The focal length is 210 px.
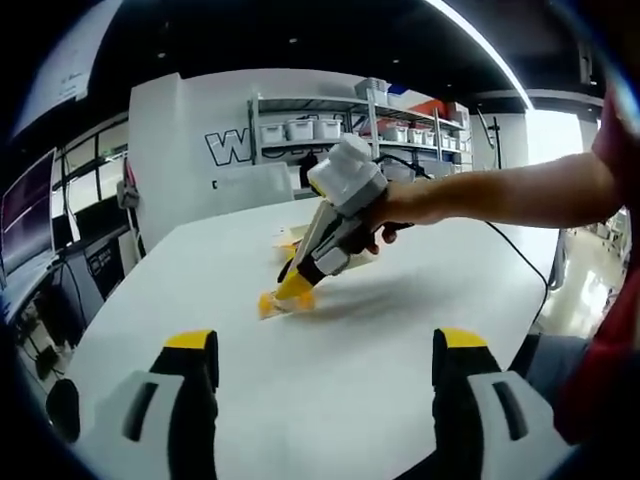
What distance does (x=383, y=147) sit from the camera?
296.4 centimetres

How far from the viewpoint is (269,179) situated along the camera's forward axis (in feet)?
3.915

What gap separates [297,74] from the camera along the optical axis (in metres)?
2.401

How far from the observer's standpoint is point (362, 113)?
2.924m

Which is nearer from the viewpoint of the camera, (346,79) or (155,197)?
(155,197)

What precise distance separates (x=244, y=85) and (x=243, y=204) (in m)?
2.267

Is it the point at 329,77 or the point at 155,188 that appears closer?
the point at 155,188

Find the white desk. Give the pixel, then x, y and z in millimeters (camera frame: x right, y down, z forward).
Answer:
(331, 390), at (6, 128, 147)

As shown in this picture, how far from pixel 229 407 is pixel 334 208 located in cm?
23.9

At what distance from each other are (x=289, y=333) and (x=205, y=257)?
360 millimetres

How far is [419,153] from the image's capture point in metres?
3.234

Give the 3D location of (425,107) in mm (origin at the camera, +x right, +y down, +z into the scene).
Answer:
(2067, -2694, 3332)

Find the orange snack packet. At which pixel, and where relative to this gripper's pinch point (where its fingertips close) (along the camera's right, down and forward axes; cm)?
(273, 302), offset (-6.2, 3.0, 13.5)

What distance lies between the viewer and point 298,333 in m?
0.220

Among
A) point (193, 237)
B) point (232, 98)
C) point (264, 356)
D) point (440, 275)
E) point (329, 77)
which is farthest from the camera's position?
point (329, 77)

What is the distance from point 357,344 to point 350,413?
0.263 ft

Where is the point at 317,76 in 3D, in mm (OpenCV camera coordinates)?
(-100, -2488, 2524)

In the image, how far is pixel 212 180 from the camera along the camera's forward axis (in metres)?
2.339

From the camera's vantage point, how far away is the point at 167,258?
48.7 cm
